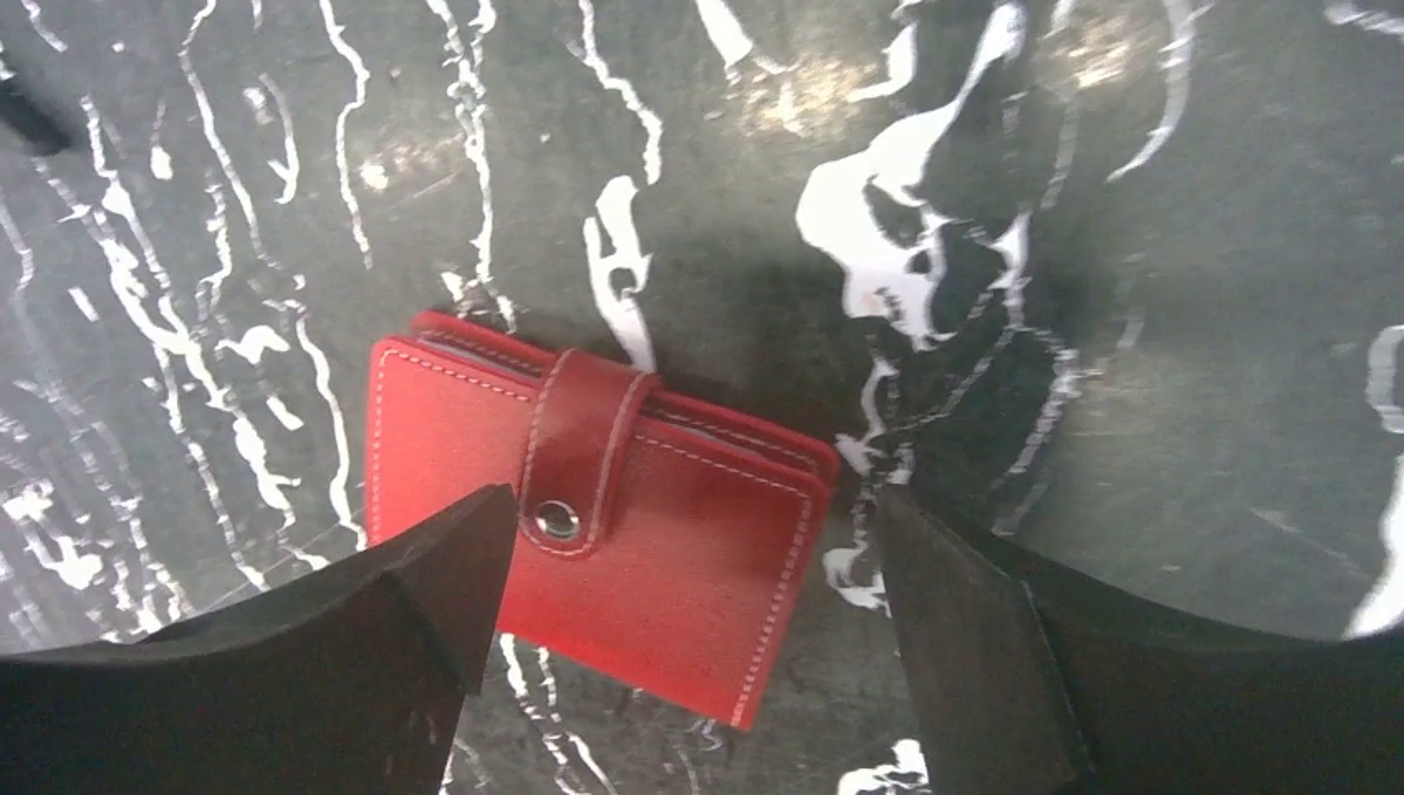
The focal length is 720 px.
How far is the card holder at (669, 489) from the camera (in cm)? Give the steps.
Physical size ≈ 10.4 cm
Edge pixels: (367, 418), (797, 593)
Size in pixels = sqrt((797 - 367)^2 + (593 - 418)^2) = 464 px
Depth = focal length * physical size / size in pixels = 720 * 10.4 / 464 = 16.1 cm
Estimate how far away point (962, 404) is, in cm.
14.2
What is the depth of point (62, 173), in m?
0.186
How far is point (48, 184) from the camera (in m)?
0.189
